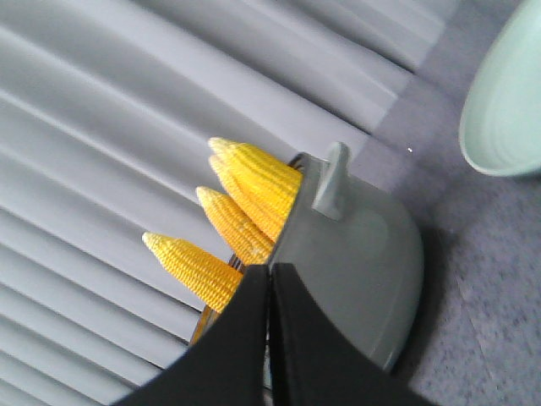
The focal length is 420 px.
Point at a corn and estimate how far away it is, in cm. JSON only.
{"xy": [207, 275], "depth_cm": 45.5}
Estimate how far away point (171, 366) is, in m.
0.07
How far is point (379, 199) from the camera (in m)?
0.37
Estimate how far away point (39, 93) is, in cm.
81.9
